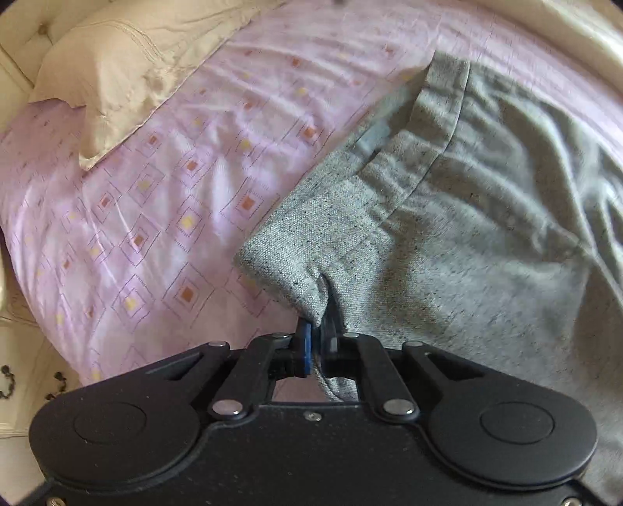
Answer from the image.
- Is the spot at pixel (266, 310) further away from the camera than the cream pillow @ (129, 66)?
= Nope.
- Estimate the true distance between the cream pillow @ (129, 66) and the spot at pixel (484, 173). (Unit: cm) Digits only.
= 41.5
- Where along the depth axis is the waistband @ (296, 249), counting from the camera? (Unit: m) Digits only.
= 0.163
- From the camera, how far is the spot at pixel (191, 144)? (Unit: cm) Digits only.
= 25.6
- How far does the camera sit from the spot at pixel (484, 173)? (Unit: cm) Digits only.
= 18.5
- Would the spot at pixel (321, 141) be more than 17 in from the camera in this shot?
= Nope.
